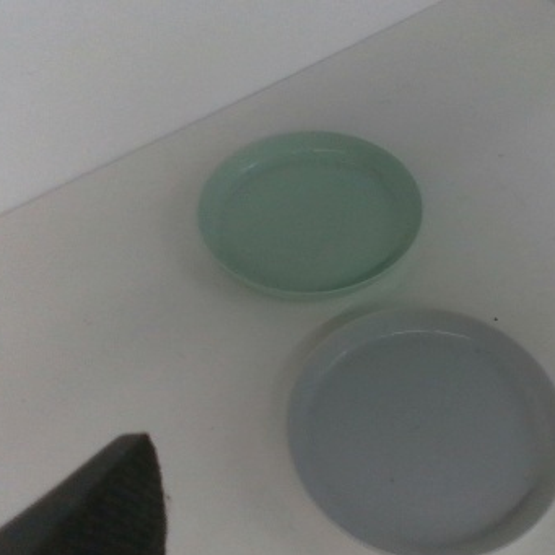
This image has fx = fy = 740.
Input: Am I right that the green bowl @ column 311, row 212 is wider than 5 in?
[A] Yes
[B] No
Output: A
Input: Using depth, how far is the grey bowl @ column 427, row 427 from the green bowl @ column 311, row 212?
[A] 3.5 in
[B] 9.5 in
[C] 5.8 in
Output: B
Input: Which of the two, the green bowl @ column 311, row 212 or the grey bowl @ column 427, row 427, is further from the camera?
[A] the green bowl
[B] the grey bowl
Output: A
